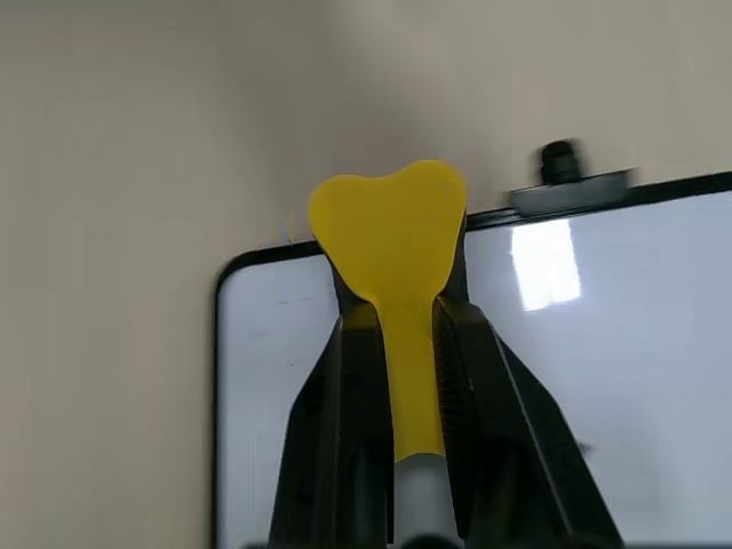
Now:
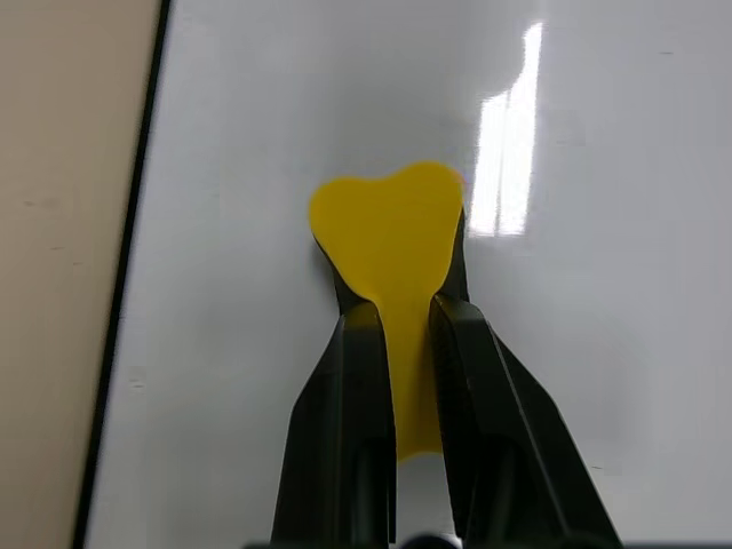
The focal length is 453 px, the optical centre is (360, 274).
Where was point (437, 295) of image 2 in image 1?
on the gripper
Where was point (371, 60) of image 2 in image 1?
hidden
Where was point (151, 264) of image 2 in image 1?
out of view
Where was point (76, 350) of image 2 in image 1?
out of view
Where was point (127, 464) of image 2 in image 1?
out of view
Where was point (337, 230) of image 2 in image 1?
moved
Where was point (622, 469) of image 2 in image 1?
out of view
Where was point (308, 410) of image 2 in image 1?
on the gripper
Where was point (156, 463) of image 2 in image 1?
out of view
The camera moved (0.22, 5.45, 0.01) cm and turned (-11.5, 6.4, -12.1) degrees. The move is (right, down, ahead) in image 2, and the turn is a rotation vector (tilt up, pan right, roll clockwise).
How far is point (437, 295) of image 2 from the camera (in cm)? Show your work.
In image 1: it moves with the camera, so can't triangulate
Depth ≈ 9.7 cm
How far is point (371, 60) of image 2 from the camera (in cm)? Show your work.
In image 1: hidden, so can't triangulate
Depth ≈ 12.7 cm
